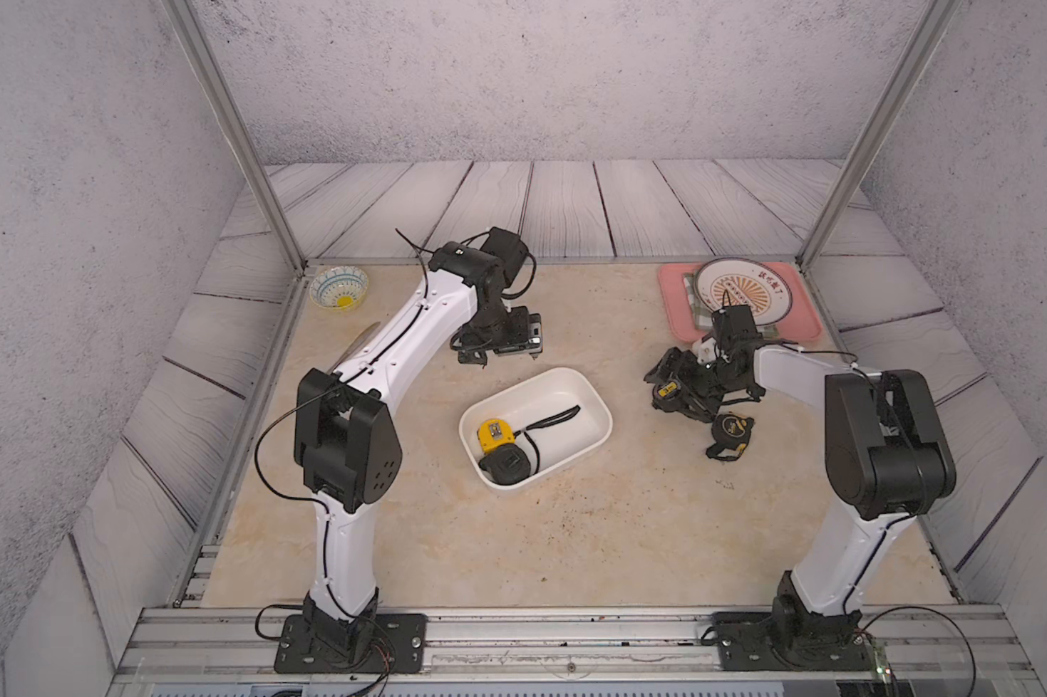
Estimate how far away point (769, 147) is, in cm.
106.3
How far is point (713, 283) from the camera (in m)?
1.170
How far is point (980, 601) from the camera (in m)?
0.813
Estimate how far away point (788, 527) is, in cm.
85.5
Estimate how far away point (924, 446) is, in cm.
51.8
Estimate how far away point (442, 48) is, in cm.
91.9
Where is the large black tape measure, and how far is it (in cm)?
(510, 465), 87.7 cm
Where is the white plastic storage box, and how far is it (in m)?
(559, 414), 0.978 m
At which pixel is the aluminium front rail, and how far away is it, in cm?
(988, 656), 73.0 cm
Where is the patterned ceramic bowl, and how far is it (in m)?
(333, 287), 1.163 m
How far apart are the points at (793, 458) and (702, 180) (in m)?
0.566
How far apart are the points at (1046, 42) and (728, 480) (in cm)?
74.8
